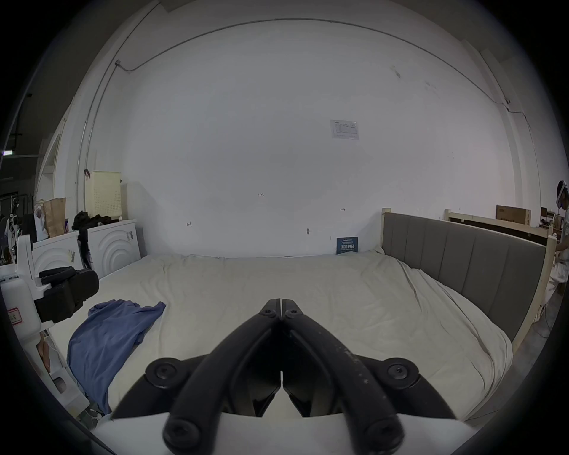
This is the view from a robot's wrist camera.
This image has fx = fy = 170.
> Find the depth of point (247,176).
~47.2 inches
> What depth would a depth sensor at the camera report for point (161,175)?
~47.7 inches
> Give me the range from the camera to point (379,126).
~43.0 inches
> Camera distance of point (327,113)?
~43.2 inches
